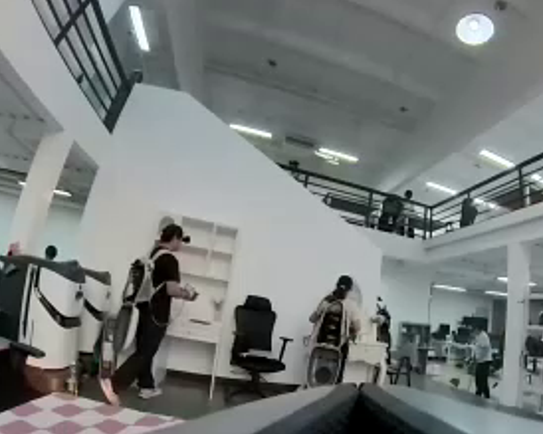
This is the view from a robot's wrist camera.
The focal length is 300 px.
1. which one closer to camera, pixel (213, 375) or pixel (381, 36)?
pixel (213, 375)
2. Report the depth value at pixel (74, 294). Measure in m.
2.42
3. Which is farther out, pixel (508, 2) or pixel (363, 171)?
pixel (363, 171)
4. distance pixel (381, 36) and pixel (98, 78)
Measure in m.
4.23
